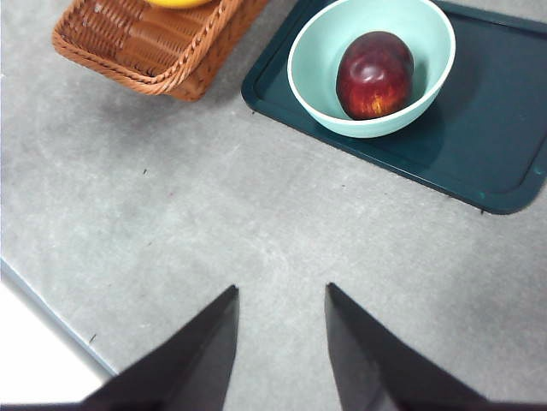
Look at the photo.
Question: Which is at less depth: the point at (461, 32) or the point at (44, 160)? Return JSON.
Answer: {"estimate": "point at (461, 32)"}

Question: Checking: how far is the point at (167, 72) from my camera right now in cm? Return JSON.
Answer: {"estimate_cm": 33.0}

Question: Next, the distance between the point at (414, 354) and the point at (365, 212). I need it in cm. Return JSON.
Answer: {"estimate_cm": 22.9}

Question: Please give distance of the point at (461, 32) from the point at (222, 294). I need it in cm. Return JSON.
Answer: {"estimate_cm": 32.9}

Question: Can you measure the point at (234, 247) to the point at (44, 160) in cm? Return JSON.
Answer: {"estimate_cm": 25.7}

